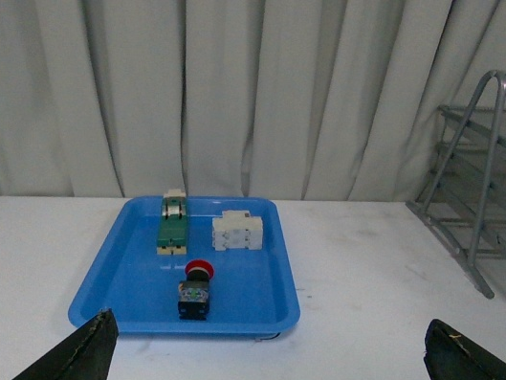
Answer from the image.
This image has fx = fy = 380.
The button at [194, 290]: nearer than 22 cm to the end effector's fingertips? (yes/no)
No
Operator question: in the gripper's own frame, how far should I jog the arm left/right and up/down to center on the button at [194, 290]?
5.2 cm left / 22.2 cm down
